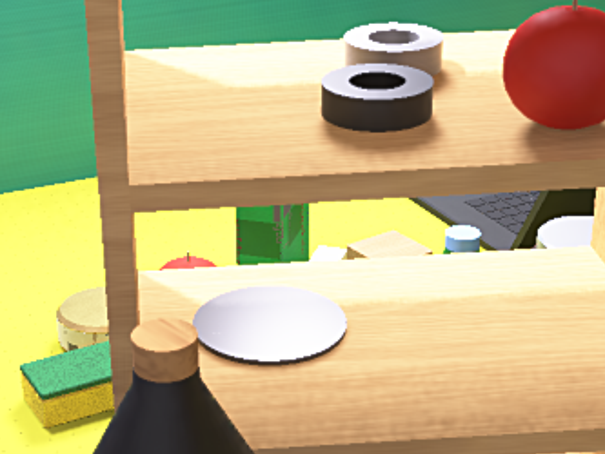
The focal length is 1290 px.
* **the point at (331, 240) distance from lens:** 138.7 centimetres
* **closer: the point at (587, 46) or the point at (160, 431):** the point at (160, 431)
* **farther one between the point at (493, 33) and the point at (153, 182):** the point at (493, 33)
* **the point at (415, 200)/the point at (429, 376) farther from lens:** the point at (415, 200)
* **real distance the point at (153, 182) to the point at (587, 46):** 23.1 centimetres
